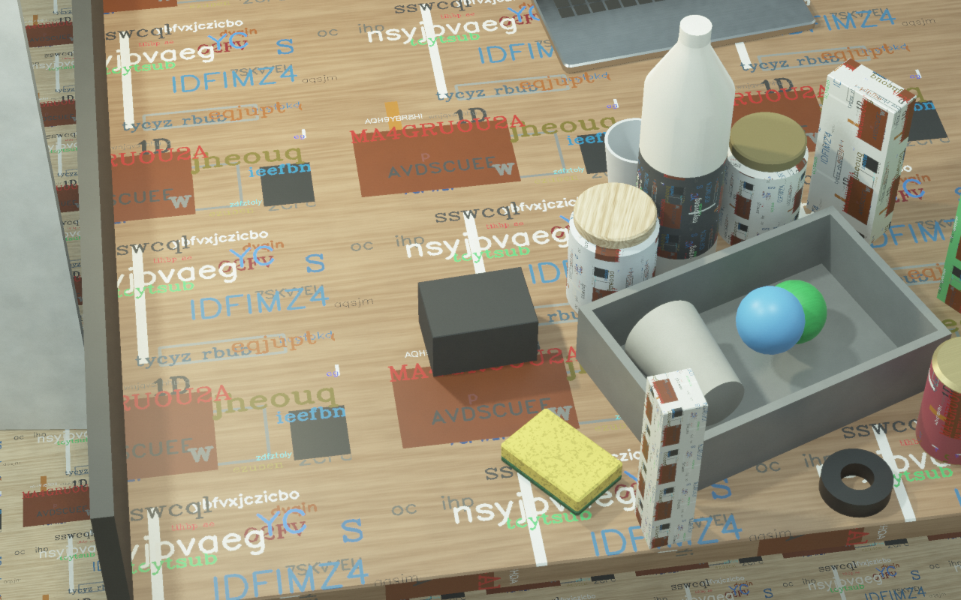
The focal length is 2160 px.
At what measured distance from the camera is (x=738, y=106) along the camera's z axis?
7.935ft

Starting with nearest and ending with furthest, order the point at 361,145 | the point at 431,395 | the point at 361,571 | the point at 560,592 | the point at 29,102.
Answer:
the point at 361,571 → the point at 431,395 → the point at 361,145 → the point at 29,102 → the point at 560,592

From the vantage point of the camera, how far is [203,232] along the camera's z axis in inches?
89.68

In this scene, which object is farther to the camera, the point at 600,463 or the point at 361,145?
the point at 361,145

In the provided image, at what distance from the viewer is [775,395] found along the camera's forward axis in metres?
2.12

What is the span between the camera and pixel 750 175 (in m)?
2.18

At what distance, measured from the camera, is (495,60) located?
2.47 meters

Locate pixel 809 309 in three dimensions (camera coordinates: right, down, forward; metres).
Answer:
(0.324, 0.009, 2.126)

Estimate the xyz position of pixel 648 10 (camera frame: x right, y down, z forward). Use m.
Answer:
(0.195, -0.338, 2.514)

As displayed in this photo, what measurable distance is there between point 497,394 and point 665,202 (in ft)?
0.83

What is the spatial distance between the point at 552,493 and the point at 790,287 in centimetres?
32.5

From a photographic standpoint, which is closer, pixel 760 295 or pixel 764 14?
pixel 760 295

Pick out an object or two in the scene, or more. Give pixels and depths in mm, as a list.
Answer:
- cup (682,348): 2064 mm
- box (670,457): 1904 mm

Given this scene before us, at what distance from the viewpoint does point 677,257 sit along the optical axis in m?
2.20

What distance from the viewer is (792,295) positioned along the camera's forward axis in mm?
2088

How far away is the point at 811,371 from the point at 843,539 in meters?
0.19

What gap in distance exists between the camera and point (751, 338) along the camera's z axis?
2.08 metres

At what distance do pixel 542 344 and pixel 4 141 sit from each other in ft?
2.78
